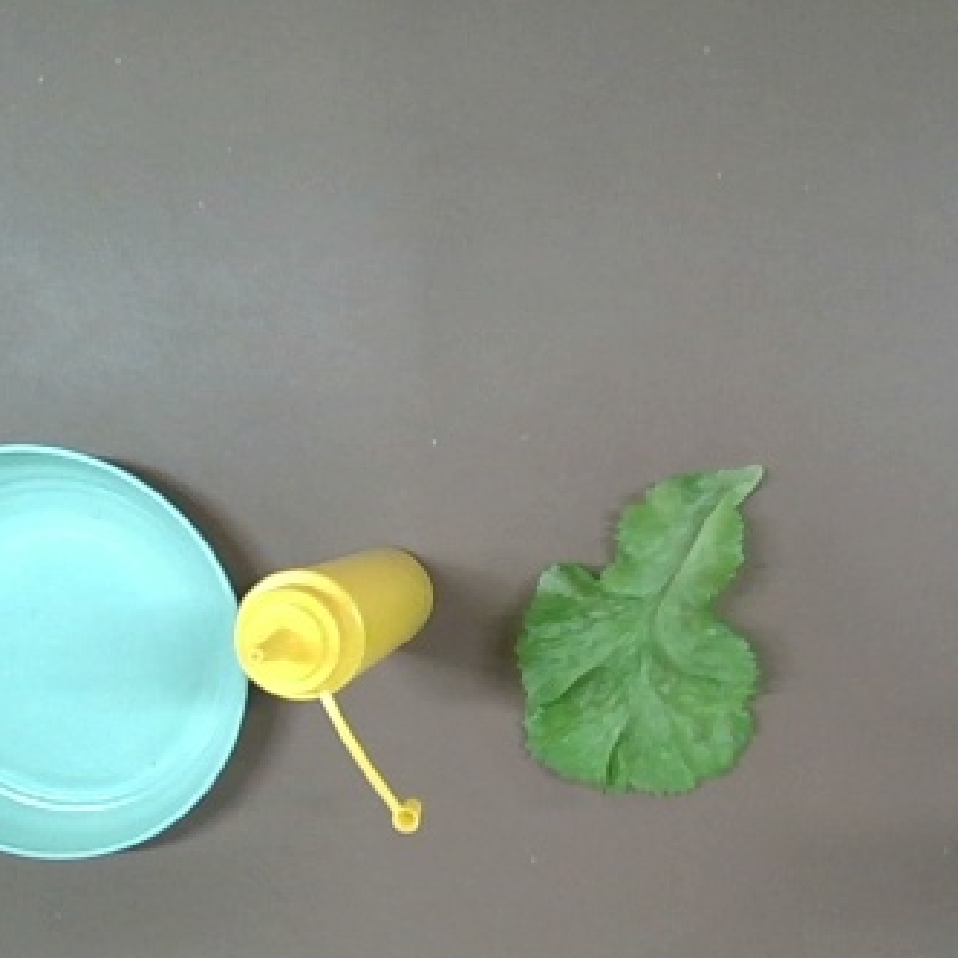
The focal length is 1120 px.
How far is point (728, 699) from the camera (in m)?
0.535
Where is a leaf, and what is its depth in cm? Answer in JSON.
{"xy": [639, 682], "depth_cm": 53.6}
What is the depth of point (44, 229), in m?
0.515
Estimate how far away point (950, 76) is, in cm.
49.4
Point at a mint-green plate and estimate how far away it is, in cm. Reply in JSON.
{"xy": [36, 668], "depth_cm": 54.4}
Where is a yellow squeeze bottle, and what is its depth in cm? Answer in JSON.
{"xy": [318, 624], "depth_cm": 38.9}
